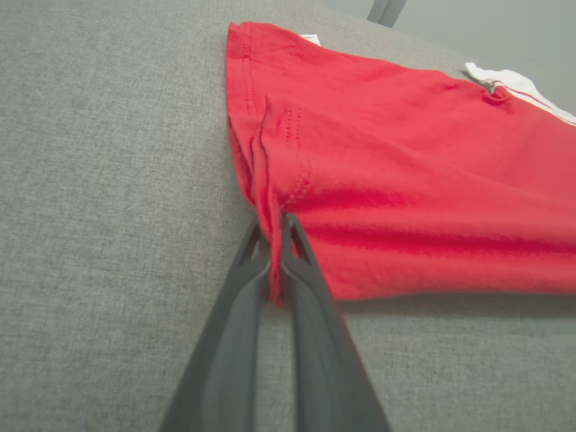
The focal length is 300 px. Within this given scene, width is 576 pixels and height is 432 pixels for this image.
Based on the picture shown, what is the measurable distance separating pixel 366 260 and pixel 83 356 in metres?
0.12

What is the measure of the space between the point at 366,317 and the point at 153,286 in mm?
95

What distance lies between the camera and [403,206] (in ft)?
0.54

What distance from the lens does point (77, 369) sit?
3.75 inches

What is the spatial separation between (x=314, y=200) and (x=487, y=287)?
0.10 m

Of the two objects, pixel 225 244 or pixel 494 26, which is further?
pixel 494 26

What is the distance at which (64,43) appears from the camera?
0.17 m

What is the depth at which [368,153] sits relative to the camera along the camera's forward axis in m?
0.18

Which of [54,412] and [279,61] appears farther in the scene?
[279,61]

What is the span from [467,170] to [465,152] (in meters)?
0.02

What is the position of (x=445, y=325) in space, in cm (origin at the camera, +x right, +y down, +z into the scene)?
(7.7, 5.3, 14.8)

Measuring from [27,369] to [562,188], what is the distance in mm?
340

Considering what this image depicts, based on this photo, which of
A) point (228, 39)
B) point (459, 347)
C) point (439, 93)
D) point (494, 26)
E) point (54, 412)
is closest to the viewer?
point (54, 412)

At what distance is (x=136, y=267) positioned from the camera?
114 millimetres

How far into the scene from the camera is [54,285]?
4.03 inches

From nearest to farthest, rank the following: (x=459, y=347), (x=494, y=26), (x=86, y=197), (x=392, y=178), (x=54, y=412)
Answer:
1. (x=54, y=412)
2. (x=86, y=197)
3. (x=459, y=347)
4. (x=392, y=178)
5. (x=494, y=26)

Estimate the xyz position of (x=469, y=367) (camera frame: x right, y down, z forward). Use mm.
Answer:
(86, 72, 143)

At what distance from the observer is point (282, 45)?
221mm

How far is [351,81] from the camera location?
0.23 meters

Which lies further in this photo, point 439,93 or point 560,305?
point 439,93

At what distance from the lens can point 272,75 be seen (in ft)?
0.67

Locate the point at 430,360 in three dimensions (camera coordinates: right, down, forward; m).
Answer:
(0.065, 0.066, 0.139)

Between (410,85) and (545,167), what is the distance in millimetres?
126
